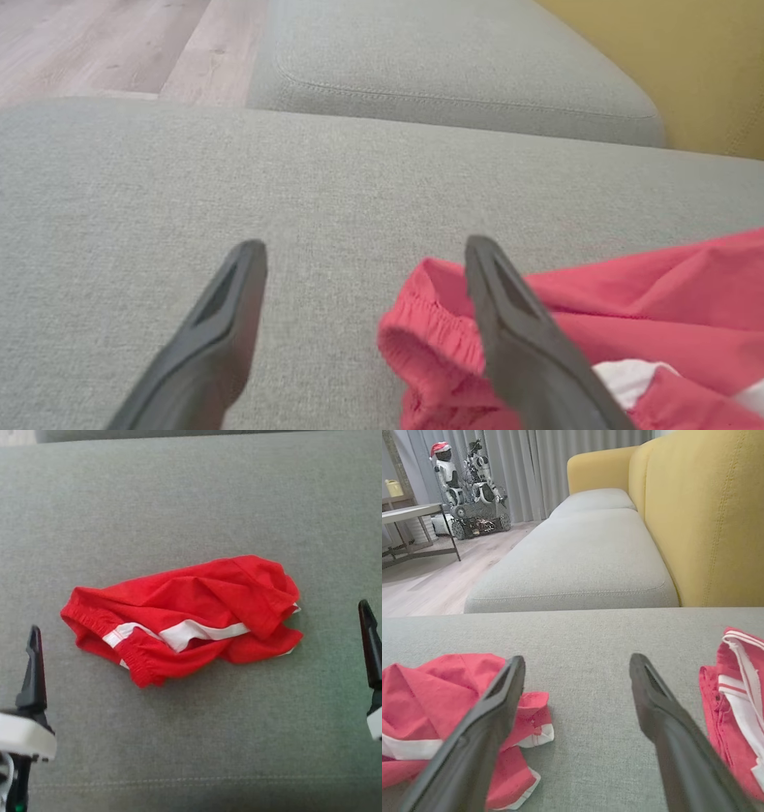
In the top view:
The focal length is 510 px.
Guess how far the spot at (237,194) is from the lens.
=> 13 inches from the camera.
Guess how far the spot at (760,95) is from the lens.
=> 25 inches from the camera.
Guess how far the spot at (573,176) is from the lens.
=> 16 inches from the camera.
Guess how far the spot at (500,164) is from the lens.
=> 16 inches from the camera.
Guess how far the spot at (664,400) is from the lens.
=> 7 inches from the camera.
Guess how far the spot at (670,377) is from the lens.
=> 7 inches from the camera.
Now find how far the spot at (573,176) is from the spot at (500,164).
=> About 2 inches.
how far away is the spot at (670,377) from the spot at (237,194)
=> ~10 inches
